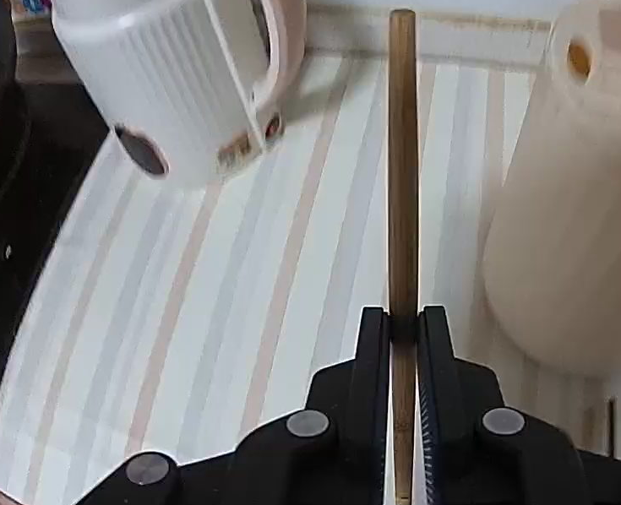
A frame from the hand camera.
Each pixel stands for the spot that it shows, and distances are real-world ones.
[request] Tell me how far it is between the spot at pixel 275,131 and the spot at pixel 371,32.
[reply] I'd say 12.5 cm.
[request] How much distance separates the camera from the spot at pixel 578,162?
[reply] About 15.8 cm from the camera.
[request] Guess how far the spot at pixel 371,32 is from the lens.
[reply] 41.5 cm or so.
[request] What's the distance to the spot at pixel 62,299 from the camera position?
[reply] I'd say 37.5 cm.
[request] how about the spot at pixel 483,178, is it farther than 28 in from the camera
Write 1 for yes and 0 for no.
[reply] 0
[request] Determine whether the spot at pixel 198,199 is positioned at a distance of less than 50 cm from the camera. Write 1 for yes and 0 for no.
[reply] 1
